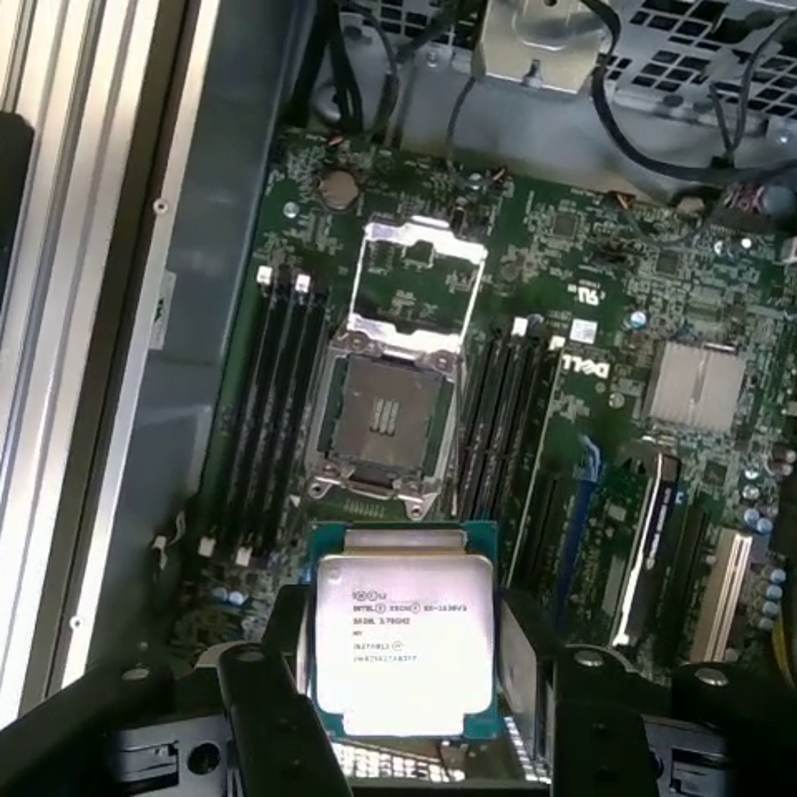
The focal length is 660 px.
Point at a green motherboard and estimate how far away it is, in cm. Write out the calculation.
Position in the image: (588, 397)
Edge pixels: (221, 389), (792, 469)
Size in pixels = √((792 - 221)² + (469 - 389)²) = 577 px
Actual size ≈ 31.1 cm
Depth = focal length × actual size / size in pixels = 660 × 31.1 / 577 = 35.6 cm
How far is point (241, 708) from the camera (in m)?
0.09
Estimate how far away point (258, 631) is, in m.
0.36
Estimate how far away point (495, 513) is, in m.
0.35
